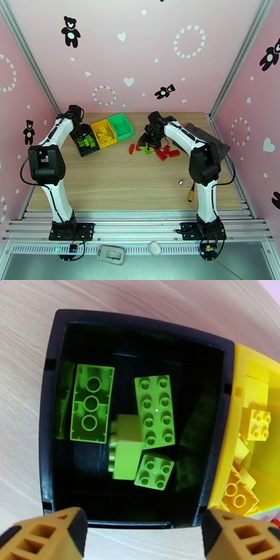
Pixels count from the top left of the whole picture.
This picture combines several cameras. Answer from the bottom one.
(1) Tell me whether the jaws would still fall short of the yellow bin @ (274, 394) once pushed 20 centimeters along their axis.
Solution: no
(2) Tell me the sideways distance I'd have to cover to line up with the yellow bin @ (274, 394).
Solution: 15.7 centimeters right
